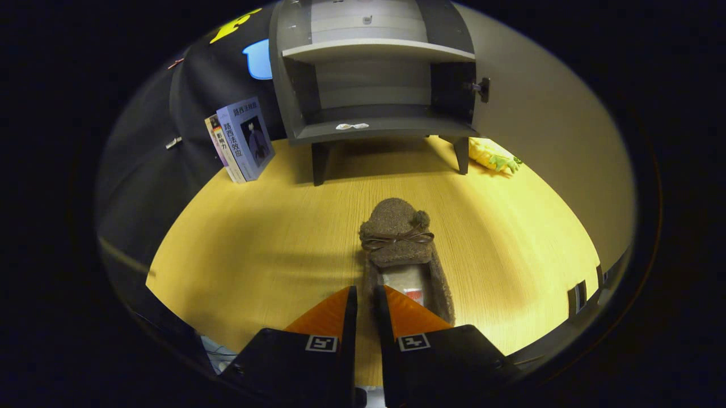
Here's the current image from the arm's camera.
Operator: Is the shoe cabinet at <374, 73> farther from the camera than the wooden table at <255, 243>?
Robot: Yes
